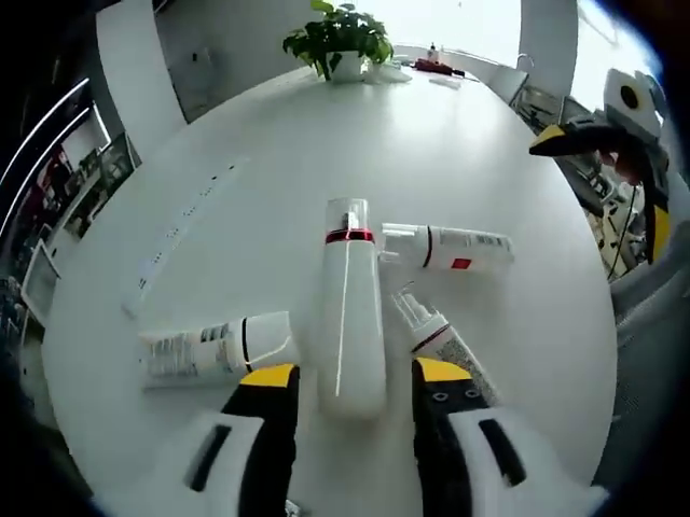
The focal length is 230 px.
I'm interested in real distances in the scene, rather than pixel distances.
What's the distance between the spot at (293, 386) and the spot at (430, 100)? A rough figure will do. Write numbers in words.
Twenty-six inches.

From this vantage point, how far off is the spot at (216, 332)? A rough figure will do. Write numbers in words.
Six inches.

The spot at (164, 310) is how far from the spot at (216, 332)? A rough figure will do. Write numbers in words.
Four inches.

